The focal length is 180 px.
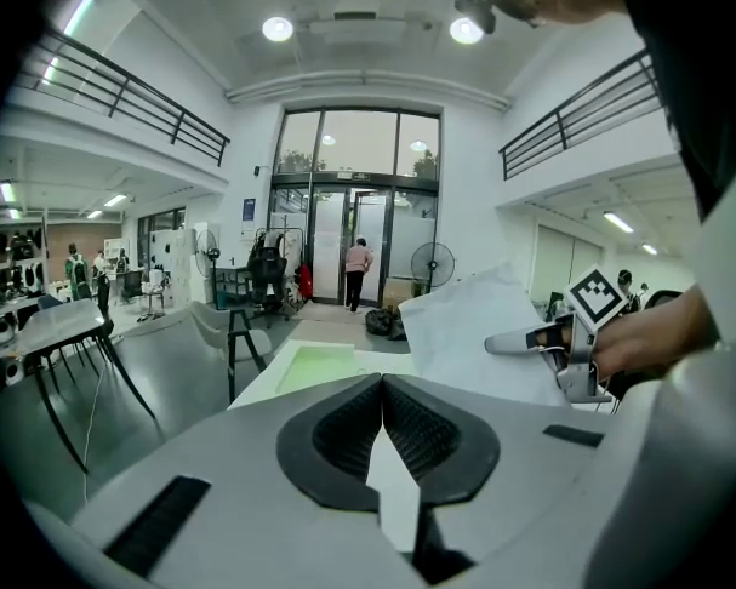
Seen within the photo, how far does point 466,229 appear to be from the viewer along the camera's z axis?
10.129 ft

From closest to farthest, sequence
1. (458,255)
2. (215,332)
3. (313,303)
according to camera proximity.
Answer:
(215,332) < (458,255) < (313,303)

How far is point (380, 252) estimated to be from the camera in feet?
11.55

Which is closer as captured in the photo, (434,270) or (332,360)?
(332,360)

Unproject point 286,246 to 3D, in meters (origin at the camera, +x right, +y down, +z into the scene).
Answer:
(-1.493, -0.867, 3.154)

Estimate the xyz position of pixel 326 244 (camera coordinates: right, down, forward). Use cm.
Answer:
(-82.6, -99.9, 353.2)

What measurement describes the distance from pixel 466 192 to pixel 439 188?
1.722ft

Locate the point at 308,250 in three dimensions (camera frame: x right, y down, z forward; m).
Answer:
(-1.207, -0.890, 3.567)

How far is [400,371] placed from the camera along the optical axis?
1.849ft

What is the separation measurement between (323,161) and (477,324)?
420.0 cm

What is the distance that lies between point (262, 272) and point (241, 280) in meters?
1.50

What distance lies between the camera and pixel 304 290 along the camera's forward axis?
3.29m

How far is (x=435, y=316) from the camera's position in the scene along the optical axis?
27.0 cm

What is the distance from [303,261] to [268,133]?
2883mm

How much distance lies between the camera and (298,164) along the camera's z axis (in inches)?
127.45

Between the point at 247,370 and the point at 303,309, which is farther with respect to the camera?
the point at 303,309

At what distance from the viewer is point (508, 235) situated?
3.02 metres

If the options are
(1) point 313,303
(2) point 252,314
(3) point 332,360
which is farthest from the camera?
(1) point 313,303

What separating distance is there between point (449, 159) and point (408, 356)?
3854 mm

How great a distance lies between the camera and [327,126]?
10.023 ft

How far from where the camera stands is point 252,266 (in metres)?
2.24

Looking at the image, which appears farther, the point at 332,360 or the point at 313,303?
the point at 313,303

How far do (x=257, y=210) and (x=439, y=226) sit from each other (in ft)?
11.70
